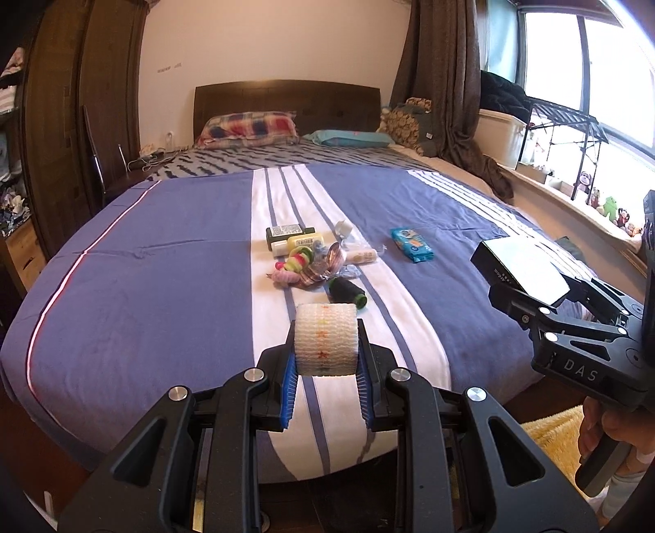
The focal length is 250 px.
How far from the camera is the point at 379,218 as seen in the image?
0.528m

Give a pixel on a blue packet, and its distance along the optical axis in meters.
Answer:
(411, 244), 0.404 meters

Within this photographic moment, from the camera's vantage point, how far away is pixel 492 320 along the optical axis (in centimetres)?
28.1

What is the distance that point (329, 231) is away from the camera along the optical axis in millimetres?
464

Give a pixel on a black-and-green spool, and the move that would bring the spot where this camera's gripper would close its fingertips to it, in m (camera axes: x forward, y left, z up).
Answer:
(348, 292), offset (0.156, -0.022, 0.003)

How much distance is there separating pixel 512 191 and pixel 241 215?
1285 mm

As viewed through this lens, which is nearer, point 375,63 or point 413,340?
point 413,340

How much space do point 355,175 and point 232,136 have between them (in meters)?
0.980

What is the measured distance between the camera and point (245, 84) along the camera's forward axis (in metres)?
1.449

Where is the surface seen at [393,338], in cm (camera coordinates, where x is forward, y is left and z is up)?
(25.8, -6.9, -8.0)

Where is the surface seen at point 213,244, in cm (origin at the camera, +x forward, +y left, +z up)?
(40.9, 20.2, 3.5)

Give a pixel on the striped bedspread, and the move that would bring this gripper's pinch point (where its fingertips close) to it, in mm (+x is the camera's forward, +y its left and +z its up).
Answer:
(163,262), offset (222, 273, 38)

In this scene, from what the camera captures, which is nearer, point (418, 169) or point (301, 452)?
point (301, 452)

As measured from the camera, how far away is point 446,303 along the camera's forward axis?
0.304 metres

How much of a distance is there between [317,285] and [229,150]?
1363 mm

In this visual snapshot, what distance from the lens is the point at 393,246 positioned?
430mm

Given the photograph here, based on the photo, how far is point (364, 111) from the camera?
1750 mm

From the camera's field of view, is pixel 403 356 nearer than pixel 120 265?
Yes

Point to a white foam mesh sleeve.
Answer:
[326, 339]

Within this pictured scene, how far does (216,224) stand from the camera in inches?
18.73

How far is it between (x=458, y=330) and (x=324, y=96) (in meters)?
1.941
